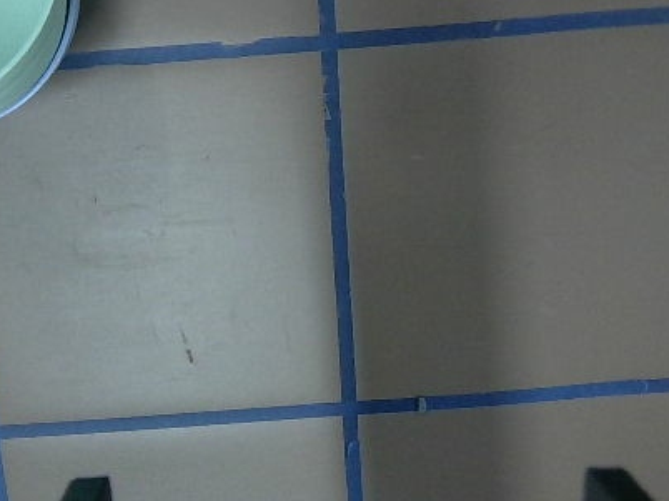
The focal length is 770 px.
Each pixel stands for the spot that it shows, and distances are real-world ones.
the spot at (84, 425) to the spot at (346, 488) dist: 18.2 centimetres.
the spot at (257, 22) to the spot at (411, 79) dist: 9.9 centimetres.
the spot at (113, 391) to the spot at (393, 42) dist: 28.7 centimetres.
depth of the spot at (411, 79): 46.8 centimetres.
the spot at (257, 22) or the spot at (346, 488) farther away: The spot at (346, 488).
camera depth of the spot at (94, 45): 45.1 centimetres.
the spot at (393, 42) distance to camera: 46.2 centimetres.
